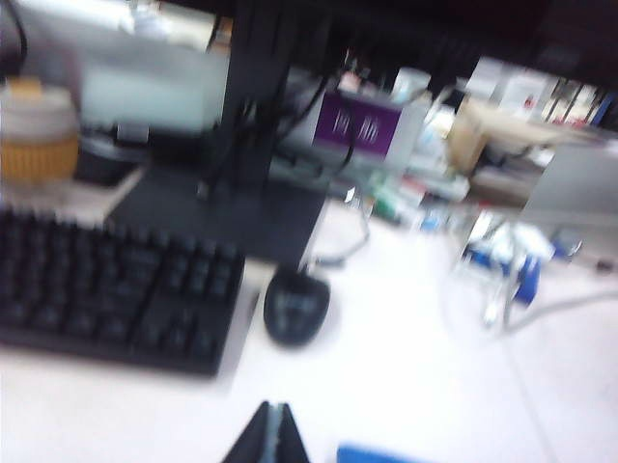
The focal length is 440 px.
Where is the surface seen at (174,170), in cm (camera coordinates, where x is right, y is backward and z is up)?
(-20.0, -61.6, 8.8)

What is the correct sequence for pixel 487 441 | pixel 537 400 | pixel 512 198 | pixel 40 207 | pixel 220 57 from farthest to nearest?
pixel 512 198 → pixel 220 57 → pixel 40 207 → pixel 537 400 → pixel 487 441

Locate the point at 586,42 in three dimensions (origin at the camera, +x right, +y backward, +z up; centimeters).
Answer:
(43.2, -70.4, 30.5)

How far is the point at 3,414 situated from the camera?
292 mm

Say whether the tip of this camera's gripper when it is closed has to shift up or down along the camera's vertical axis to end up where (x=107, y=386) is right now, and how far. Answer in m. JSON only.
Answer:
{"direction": "down", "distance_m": 0.076}

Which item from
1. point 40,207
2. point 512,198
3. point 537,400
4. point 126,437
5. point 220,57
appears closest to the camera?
point 126,437

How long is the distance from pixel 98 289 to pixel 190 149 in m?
0.320

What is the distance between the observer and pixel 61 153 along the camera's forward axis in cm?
45.5

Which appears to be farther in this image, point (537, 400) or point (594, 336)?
point (594, 336)

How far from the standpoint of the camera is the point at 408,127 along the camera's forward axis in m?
0.631

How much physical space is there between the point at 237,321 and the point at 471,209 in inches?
18.24

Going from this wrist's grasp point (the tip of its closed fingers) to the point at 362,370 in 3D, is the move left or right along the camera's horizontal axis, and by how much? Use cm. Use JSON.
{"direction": "right", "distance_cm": 5.0}

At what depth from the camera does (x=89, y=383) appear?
32.6 cm

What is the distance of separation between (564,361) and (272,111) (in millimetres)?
444

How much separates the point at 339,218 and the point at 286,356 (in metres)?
0.278

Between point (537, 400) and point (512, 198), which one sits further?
point (512, 198)

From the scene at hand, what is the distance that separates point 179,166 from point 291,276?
0.290 meters

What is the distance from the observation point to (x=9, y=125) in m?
0.416

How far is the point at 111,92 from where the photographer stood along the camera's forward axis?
63.1 cm

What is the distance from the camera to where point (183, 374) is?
1.125 ft

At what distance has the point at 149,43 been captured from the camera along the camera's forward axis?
59.2cm

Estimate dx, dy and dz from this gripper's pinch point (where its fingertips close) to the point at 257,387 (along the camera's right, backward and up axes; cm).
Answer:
(-3.9, -26.1, -8.8)

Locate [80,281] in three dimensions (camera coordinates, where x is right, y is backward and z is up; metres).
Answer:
(-0.195, -0.363, -0.040)

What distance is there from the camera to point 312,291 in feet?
1.398

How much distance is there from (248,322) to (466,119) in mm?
585

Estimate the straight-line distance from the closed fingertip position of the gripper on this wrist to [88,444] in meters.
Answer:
0.260
